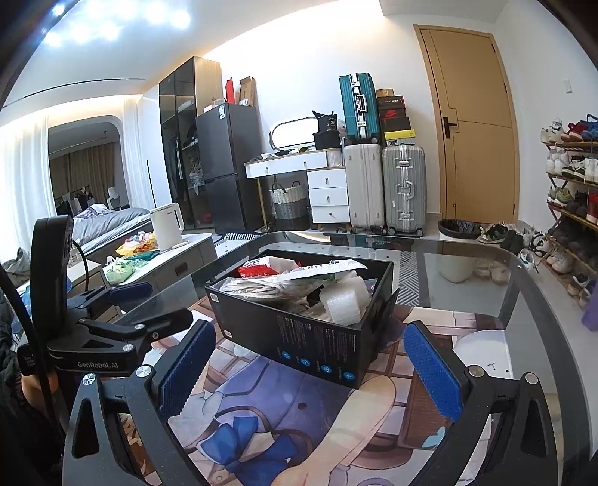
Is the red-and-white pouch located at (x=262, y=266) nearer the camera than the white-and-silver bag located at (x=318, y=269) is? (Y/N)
N
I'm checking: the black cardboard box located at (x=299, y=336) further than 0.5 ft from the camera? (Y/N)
Y
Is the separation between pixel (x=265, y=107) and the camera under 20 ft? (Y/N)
Y
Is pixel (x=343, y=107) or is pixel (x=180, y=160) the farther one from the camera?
pixel (x=180, y=160)
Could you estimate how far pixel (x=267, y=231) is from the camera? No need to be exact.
8 ft
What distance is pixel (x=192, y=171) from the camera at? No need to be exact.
8 ft
